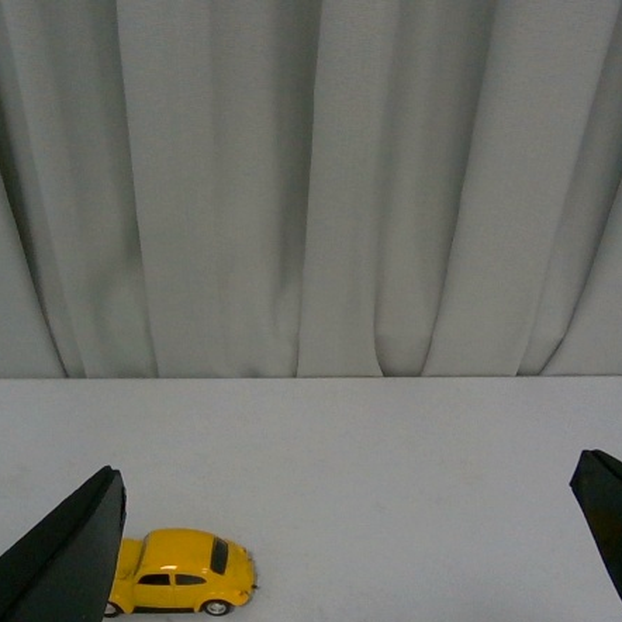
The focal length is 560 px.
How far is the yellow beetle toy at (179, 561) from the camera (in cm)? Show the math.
True size ~ 4.9 cm
Edge pixels: (179, 529), (181, 611)
Apparent size = sqrt((181 - 179)**2 + (611 - 529)**2) = 82 px
Distance from the camera = focal length * true size / apparent size = 560 * 4.9 / 82 = 33.5 cm
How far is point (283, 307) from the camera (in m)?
0.534
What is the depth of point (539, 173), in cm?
42.8
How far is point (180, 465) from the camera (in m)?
0.482
